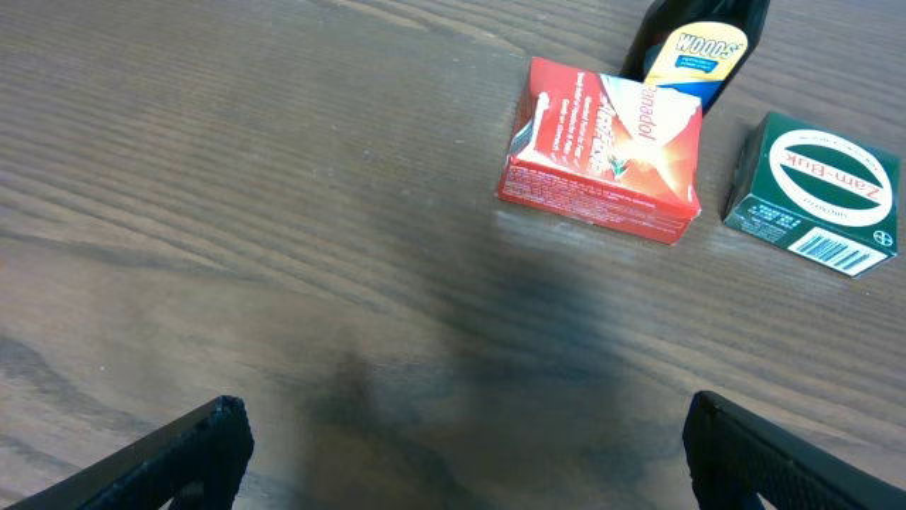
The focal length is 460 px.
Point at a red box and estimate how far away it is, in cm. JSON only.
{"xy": [602, 157], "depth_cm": 19.9}
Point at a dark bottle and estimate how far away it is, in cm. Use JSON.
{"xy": [700, 34], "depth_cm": 20.1}
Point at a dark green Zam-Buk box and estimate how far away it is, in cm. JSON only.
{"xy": [813, 196], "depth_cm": 20.6}
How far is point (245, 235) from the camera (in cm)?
20.5
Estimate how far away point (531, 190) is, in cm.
21.0
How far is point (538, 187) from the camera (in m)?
0.207
